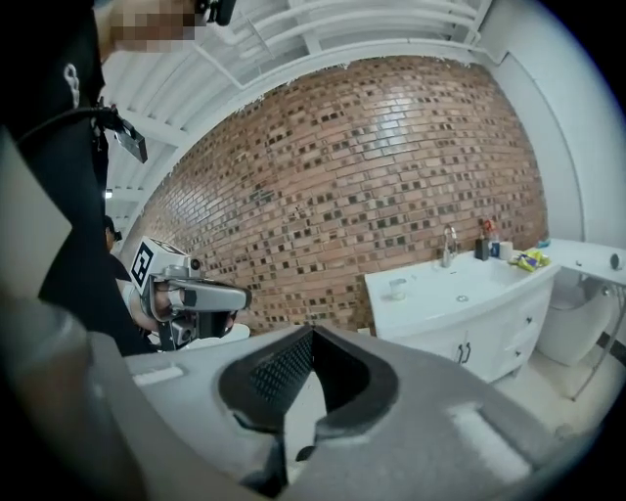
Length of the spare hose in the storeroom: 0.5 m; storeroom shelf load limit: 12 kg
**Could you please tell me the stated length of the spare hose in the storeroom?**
0.5 m

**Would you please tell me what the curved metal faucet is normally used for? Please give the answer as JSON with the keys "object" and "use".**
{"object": "faucet", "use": "supplying and controlling running water, such as for washing hands"}

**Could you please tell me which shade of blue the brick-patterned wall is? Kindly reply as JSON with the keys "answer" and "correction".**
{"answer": null, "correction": "The brick-patterned wall is not blue; it is mostly reddish-brown with some darker bricks."}

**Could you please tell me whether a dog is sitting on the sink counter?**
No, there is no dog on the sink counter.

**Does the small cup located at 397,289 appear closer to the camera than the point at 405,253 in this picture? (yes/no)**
Yes

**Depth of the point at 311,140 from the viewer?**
86.4 centimetres

